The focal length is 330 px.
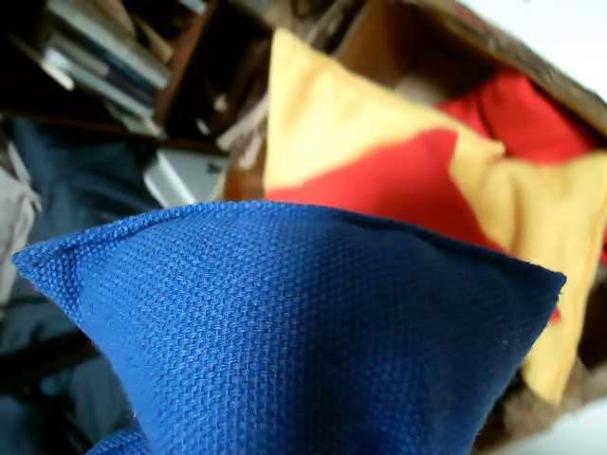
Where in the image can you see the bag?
[303, 332]

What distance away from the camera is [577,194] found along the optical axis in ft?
0.37

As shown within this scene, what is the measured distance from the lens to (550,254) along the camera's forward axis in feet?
0.38

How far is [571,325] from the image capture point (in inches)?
4.42

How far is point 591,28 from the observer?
0.16 meters

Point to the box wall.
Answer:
[493, 48]
